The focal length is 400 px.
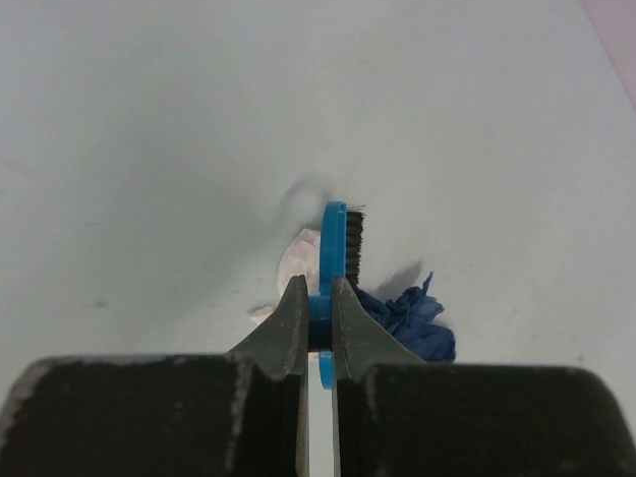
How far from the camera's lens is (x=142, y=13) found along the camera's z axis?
8.15 inches

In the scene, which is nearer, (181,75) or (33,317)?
(33,317)

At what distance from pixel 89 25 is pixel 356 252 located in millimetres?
189

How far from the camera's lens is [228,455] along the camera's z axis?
31 millimetres

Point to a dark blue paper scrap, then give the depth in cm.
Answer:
(414, 320), 27.2 cm

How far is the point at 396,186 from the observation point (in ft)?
0.902

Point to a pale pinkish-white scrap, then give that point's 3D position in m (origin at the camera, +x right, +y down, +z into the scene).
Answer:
(298, 259), at (-0.012, 0.013, 0.242)

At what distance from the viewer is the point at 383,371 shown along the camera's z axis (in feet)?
0.112

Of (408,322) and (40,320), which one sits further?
(408,322)

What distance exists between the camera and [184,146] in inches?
8.55

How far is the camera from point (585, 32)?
0.358 m

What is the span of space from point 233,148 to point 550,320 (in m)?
0.309

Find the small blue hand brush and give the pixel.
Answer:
(336, 245)

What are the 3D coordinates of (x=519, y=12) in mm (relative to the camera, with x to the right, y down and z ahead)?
(166, -186, 321)

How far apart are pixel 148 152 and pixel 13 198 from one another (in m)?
0.064

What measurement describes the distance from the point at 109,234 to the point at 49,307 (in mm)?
44

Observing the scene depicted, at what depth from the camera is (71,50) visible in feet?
0.638

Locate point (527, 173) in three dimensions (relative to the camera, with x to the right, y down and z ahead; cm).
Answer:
(17.7, -5.5, 33.0)

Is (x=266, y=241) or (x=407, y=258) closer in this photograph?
(x=266, y=241)

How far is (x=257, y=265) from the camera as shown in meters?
0.236
